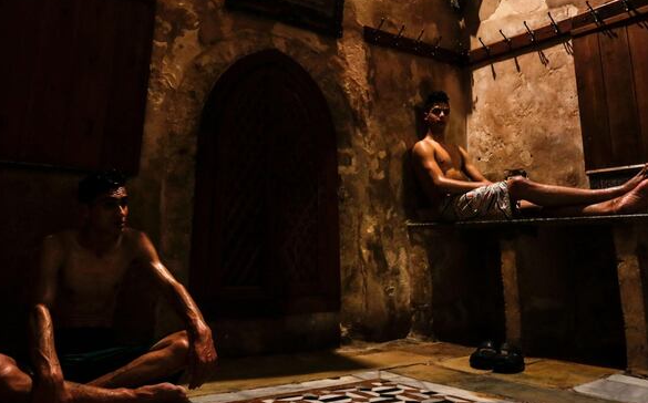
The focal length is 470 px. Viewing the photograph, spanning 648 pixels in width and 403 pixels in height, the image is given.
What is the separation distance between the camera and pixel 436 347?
4392mm

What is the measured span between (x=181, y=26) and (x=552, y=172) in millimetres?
3849

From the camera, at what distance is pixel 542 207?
3894 mm

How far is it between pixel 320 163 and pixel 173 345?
7.72ft

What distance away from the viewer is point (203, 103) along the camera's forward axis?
3921 millimetres

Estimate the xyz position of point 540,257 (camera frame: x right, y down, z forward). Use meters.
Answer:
(1.93, 0.50, 4.16)

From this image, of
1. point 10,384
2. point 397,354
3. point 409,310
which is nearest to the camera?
point 10,384

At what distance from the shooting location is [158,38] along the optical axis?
3.78 metres

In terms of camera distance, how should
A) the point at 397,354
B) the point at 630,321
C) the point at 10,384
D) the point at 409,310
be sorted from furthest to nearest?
the point at 409,310 → the point at 397,354 → the point at 630,321 → the point at 10,384

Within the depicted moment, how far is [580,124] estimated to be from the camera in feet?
15.1

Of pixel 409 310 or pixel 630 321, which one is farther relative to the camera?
pixel 409 310

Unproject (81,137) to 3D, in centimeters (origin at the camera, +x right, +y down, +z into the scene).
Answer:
(-174, -46, 335)

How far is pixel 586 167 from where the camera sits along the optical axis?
14.8 ft

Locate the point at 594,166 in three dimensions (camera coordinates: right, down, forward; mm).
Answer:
(2595, -337, 4445)

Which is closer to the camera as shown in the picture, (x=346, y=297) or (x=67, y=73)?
(x=67, y=73)

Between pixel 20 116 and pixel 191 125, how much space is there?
1183mm

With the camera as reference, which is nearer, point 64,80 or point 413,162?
point 64,80

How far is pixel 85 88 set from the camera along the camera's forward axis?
340cm

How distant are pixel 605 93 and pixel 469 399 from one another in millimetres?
3403

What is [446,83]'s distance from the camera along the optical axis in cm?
553

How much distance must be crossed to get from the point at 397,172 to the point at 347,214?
81 cm

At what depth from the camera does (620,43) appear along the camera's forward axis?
433cm

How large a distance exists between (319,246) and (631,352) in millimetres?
2476
